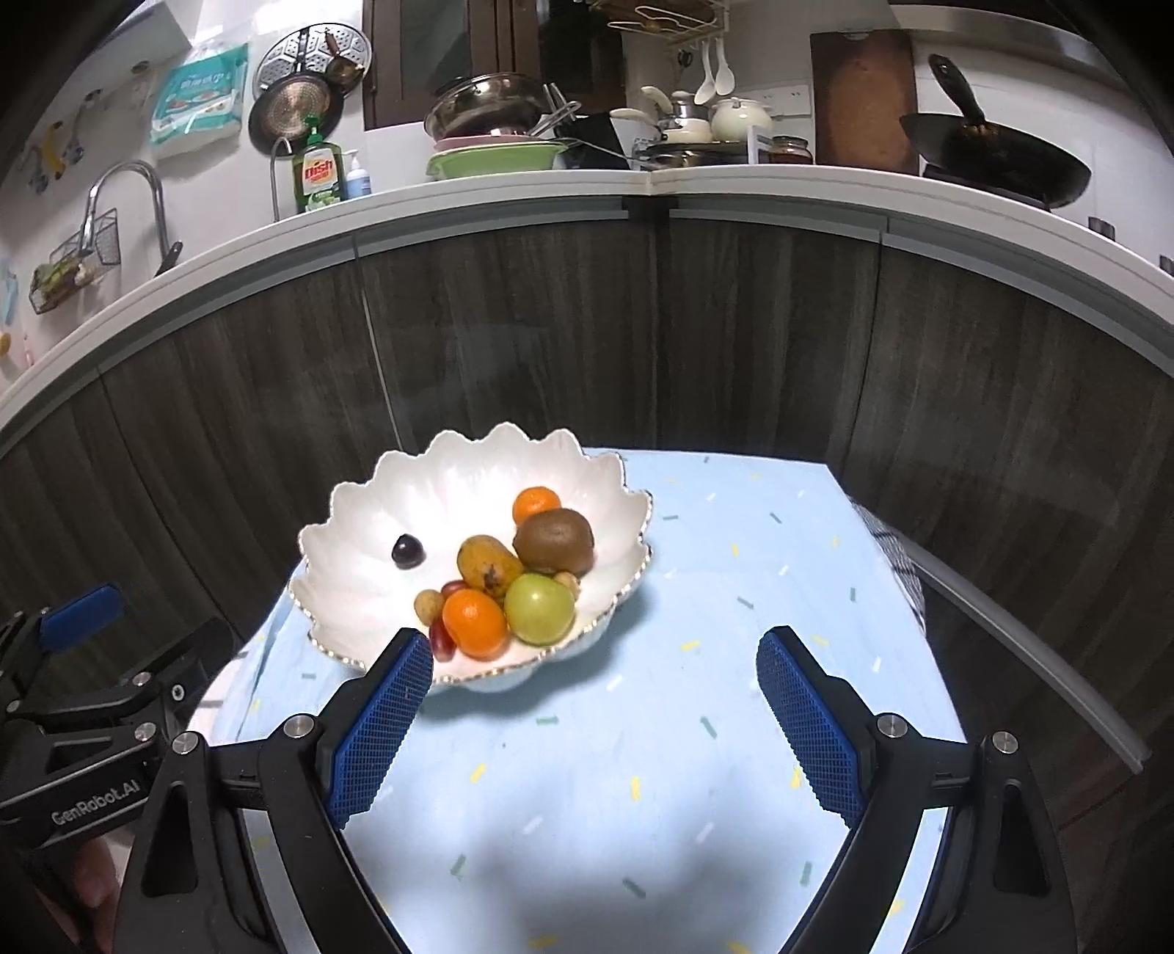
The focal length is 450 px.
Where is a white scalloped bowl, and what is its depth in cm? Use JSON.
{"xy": [446, 494], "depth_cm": 42.7}
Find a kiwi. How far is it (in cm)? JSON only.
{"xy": [552, 541], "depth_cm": 33.3}
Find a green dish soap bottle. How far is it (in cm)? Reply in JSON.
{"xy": [320, 183], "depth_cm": 62.2}
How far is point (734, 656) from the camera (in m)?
0.30
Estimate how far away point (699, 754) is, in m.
0.24
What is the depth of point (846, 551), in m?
0.36
